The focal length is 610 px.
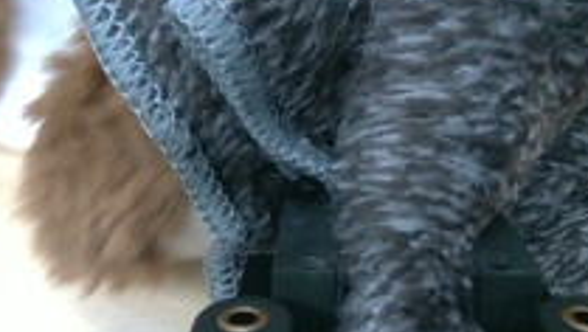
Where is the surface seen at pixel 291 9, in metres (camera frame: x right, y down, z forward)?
(0.000, -0.021, 0.082)

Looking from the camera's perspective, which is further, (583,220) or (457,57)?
(583,220)

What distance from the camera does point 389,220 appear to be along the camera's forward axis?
0.251 feet

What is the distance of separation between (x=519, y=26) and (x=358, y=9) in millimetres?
21

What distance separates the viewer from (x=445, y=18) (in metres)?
0.077

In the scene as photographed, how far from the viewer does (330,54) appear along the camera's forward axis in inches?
3.38

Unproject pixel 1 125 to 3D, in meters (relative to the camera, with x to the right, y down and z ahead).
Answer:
(-0.077, -0.011, 0.164)

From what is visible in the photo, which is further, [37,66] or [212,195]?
[37,66]

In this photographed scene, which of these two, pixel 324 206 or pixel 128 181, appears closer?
pixel 324 206

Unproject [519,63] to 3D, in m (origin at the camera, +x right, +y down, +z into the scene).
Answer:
(0.029, -0.013, 0.077)

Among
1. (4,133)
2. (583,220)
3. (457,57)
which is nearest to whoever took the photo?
(457,57)

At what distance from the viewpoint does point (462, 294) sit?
2.95 inches

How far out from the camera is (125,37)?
88 mm

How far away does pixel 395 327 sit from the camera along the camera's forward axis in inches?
2.78

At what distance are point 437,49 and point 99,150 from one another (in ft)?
0.218

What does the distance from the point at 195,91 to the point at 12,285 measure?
0.089 meters

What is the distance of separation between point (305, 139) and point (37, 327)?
9.0 centimetres

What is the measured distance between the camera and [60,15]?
0.529ft

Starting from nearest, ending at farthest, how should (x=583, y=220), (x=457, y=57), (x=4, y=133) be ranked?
(x=457, y=57) → (x=583, y=220) → (x=4, y=133)

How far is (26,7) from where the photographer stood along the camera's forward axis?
16.0 cm

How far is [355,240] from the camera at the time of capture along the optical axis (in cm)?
7.8

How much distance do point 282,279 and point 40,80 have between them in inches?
4.56

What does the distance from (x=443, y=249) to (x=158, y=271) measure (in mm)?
81
